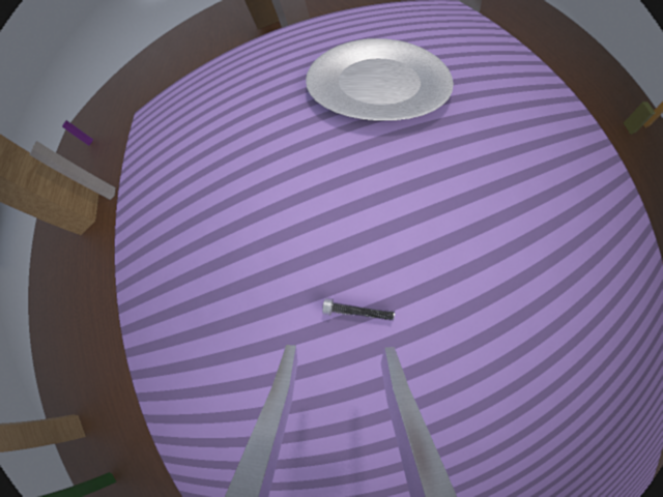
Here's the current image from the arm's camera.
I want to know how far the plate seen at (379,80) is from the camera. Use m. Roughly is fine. 0.27 meters.
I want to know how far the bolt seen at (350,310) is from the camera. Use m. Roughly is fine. 0.20 meters.
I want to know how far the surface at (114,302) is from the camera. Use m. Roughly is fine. 1.04 meters.
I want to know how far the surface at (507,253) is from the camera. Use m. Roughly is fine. 0.20 meters.
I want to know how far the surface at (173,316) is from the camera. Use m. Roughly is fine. 0.24 meters.
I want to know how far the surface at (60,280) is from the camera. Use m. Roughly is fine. 1.26 meters.
